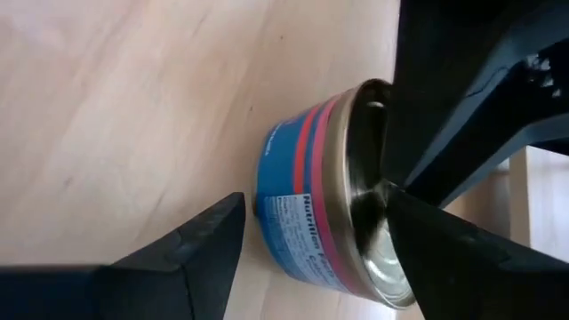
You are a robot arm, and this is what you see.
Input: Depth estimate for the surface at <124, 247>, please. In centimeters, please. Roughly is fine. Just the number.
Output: 9
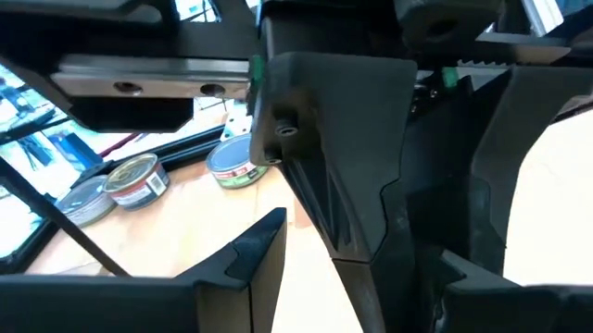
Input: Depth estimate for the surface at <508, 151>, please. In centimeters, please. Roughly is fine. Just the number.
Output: 8
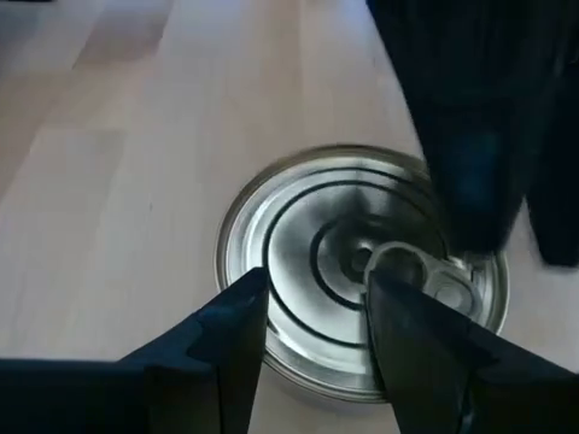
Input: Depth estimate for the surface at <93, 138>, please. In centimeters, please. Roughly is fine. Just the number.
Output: 17
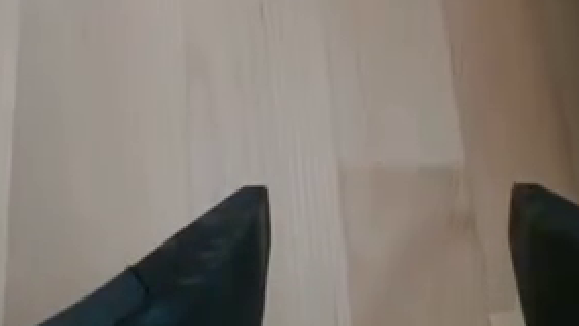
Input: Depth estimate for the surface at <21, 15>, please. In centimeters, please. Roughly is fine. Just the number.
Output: 19
